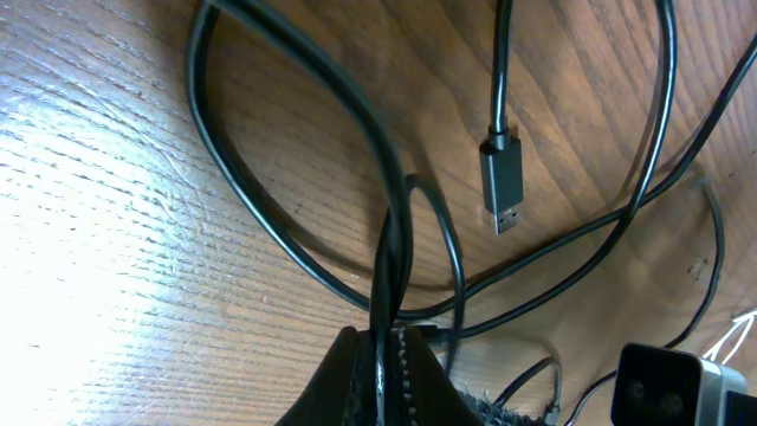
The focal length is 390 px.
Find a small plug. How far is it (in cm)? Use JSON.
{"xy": [498, 149], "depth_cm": 13.6}
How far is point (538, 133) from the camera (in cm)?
14.7
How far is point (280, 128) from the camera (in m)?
0.105
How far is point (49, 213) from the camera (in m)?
0.093
